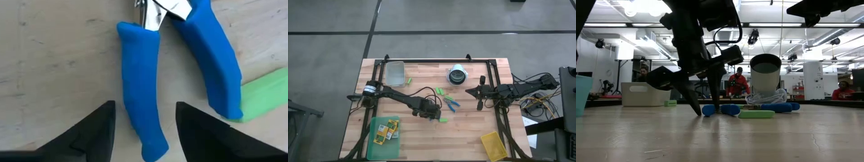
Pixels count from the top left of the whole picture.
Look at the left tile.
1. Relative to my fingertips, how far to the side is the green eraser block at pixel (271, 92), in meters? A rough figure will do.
0.08 meters right
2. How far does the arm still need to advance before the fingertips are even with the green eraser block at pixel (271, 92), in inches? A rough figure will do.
1 inch
